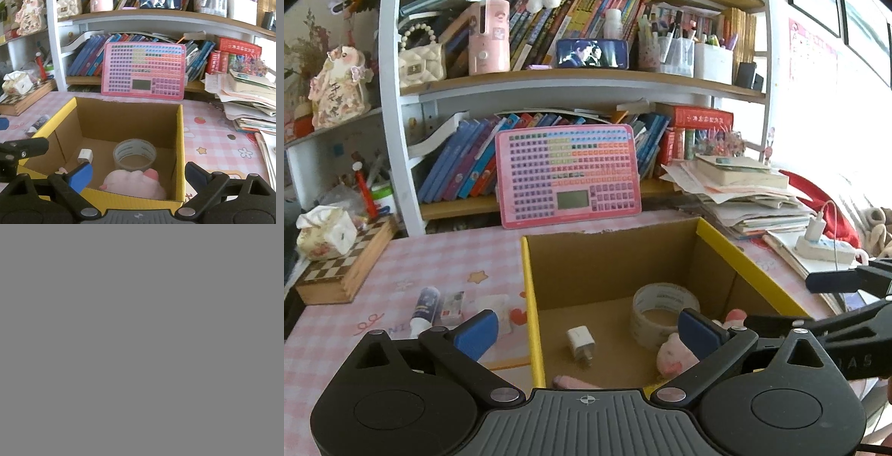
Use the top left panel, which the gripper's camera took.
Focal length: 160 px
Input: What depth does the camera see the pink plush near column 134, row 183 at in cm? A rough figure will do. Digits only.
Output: 21
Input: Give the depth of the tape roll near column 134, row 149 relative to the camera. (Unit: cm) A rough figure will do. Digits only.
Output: 34
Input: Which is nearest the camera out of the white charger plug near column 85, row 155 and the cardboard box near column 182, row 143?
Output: cardboard box
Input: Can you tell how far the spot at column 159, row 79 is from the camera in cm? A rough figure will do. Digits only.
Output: 60
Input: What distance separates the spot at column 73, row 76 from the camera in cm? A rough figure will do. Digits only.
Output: 73
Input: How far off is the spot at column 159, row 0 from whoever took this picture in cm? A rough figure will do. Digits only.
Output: 48
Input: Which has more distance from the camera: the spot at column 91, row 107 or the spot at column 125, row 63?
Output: spot at column 125, row 63
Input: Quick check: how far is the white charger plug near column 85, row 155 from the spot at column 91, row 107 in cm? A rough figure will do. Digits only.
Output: 11
